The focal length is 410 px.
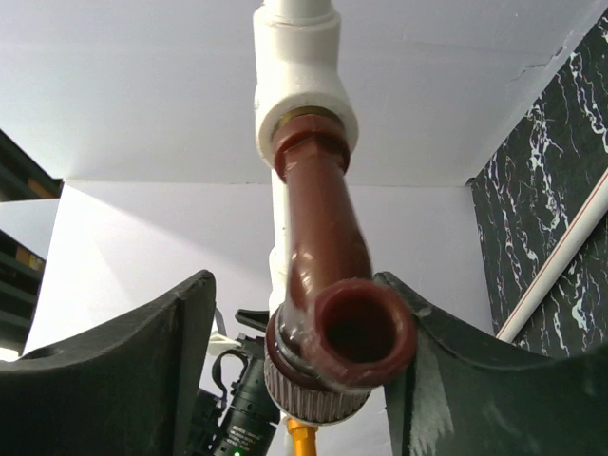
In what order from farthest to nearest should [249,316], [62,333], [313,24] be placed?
[62,333]
[249,316]
[313,24]

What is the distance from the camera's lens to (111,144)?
84.0cm

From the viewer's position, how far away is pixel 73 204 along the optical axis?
0.954 metres

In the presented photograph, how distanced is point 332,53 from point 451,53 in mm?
535

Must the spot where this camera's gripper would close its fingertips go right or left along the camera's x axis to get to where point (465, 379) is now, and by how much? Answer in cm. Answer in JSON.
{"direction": "right", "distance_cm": 2.9}

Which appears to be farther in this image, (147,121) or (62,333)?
(62,333)

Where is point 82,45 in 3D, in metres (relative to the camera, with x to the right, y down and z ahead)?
(-0.328, -0.270, 0.615)

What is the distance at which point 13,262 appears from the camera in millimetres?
2519

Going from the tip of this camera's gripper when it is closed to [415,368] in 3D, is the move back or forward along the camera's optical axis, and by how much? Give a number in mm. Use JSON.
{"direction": "back", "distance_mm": 58}

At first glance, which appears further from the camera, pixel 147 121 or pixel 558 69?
pixel 147 121

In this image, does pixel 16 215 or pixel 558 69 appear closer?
pixel 558 69

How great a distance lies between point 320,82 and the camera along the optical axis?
0.144 m

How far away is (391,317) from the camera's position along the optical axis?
0.074 metres

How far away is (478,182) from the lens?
0.867m

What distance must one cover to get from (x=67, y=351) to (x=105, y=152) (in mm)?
887

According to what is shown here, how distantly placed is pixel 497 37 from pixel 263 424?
1.941 ft

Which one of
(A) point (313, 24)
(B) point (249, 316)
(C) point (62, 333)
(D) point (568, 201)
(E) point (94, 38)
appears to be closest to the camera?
(A) point (313, 24)

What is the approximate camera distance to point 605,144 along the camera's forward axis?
49.6cm

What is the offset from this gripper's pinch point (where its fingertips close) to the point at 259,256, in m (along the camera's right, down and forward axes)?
(-0.091, 0.042, 0.753)

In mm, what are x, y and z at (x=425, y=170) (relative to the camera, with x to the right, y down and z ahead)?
(268, -126, 903)

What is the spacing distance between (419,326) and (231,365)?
1.330 feet

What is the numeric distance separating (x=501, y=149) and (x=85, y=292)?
89.0 cm

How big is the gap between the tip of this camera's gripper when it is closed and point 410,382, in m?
0.063

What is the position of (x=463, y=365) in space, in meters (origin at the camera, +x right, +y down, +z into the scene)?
(0.026, 0.022, 0.065)

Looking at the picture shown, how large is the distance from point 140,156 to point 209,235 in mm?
220

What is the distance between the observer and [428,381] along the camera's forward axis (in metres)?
0.082

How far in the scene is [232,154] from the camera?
33.95 inches
